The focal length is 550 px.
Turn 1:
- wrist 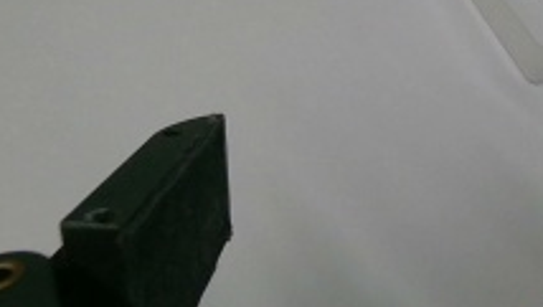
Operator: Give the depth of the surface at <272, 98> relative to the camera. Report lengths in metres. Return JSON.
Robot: {"answer_m": 0.208}
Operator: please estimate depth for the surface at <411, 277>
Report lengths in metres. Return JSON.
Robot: {"answer_m": 0.161}
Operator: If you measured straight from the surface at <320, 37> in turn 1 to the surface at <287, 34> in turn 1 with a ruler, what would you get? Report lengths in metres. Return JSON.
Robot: {"answer_m": 0.014}
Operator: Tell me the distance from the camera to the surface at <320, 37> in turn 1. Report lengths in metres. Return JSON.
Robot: {"answer_m": 0.221}
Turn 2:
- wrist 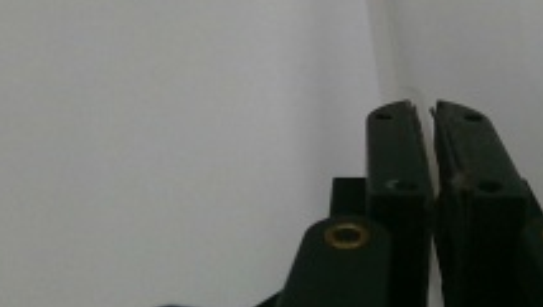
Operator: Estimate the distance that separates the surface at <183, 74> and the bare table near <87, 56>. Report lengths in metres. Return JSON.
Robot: {"answer_m": 0.029}
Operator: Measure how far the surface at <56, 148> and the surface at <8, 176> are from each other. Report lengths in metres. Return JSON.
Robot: {"answer_m": 0.013}
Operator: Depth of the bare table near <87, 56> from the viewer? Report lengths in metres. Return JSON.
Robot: {"answer_m": 0.168}
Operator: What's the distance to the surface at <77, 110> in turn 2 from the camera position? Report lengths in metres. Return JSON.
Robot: {"answer_m": 0.161}
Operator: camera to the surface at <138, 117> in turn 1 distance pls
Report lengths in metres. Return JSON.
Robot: {"answer_m": 0.214}
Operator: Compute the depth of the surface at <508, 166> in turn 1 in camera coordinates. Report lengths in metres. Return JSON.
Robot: {"answer_m": 0.174}
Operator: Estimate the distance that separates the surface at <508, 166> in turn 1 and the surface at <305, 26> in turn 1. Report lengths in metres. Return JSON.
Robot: {"answer_m": 0.100}
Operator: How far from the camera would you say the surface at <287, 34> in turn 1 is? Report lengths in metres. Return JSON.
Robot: {"answer_m": 0.225}
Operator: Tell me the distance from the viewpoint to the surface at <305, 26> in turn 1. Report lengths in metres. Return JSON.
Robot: {"answer_m": 0.226}
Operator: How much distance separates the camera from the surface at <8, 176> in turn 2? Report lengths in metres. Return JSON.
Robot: {"answer_m": 0.155}
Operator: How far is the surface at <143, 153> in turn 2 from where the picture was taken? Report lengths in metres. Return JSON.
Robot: {"answer_m": 0.153}
